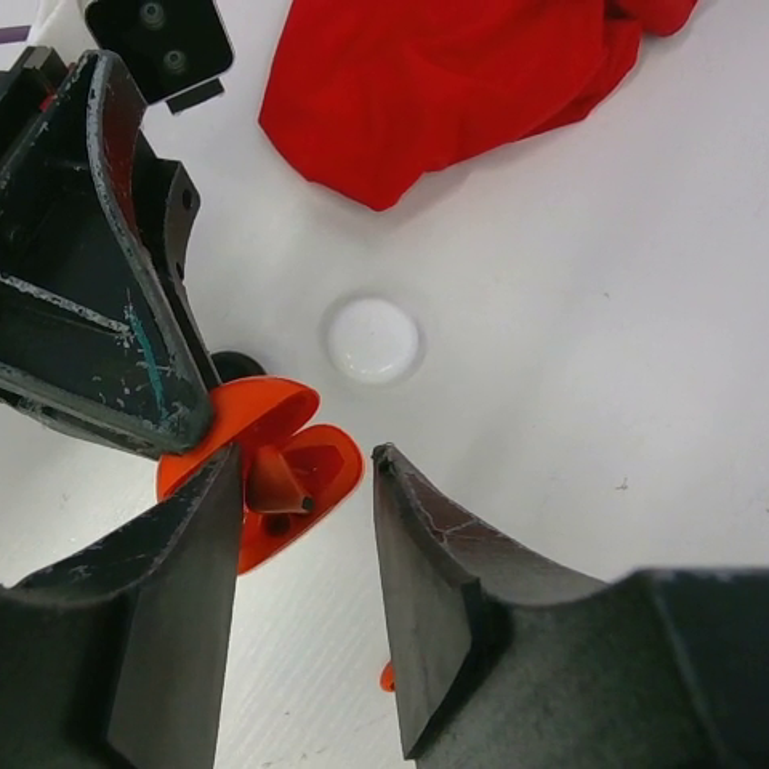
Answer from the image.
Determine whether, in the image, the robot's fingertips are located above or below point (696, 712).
above
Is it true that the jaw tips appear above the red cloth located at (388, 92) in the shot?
no
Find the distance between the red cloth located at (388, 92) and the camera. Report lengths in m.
0.352 metres
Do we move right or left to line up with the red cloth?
right
